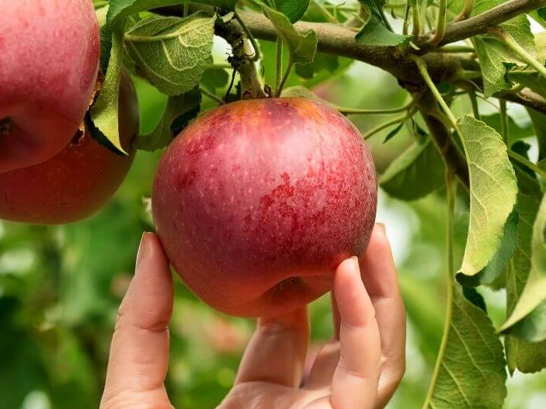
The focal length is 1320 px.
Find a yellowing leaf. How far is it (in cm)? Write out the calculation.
Pixel: (486, 192)
Edge pixels: (477, 273), (485, 124)
Apparent span = √((485 − 477)² + (273 − 124)²) = 149 px
Physical span ≈ 4.8 cm
Depth = focal length × physical span / apparent span = 1320 × 4.8 / 149 = 42.5 cm
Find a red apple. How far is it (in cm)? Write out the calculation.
Pixel: (265, 203)
Edge pixels: (176, 270), (356, 130)
Apparent span = √((356 − 176)² + (270 − 130)²) = 228 px
Physical span ≈ 7.7 cm
Depth = focal length × physical span / apparent span = 1320 × 7.7 / 228 = 44.6 cm
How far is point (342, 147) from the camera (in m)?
0.453
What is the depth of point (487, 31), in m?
0.437
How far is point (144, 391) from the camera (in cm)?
52.2
